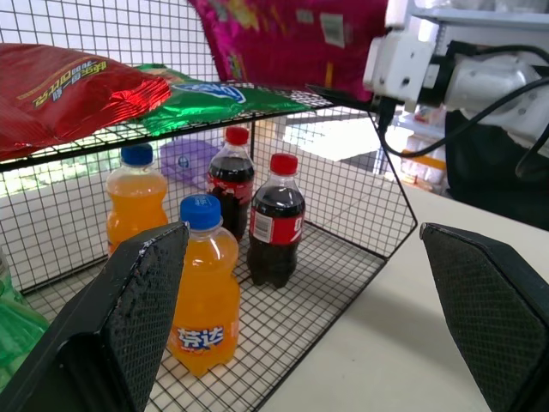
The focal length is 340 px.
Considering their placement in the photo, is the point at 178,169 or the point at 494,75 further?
the point at 178,169

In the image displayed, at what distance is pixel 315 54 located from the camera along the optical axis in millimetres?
338

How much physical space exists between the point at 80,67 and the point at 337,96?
0.784ft

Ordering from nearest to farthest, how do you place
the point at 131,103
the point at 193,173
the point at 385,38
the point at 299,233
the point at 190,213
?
1. the point at 131,103
2. the point at 190,213
3. the point at 385,38
4. the point at 299,233
5. the point at 193,173

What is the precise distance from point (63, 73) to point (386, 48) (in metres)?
0.24

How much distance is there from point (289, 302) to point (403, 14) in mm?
298

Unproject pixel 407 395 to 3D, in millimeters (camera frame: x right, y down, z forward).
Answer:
(115, 162, 290)

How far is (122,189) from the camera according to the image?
30.4cm

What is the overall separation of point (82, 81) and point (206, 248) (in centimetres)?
12.8

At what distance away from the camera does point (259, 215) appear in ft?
1.15

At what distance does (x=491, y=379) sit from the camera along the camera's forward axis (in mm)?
70

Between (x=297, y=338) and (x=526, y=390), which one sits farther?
(x=297, y=338)

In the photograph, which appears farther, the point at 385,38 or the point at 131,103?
the point at 385,38

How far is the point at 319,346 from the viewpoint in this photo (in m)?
0.33

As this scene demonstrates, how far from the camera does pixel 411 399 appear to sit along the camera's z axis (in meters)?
0.29

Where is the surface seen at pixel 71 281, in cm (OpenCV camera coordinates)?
(-21.7, 7.8, 35.8)

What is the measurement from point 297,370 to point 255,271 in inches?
4.57

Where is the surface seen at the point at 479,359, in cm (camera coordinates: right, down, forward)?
(4.5, 3.3, 7.4)

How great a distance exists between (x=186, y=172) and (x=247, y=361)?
35.6cm

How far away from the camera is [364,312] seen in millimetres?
374

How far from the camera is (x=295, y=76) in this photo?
36.6cm

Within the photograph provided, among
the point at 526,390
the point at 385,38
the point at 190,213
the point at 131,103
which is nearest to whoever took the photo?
the point at 526,390

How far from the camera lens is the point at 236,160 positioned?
0.41 meters
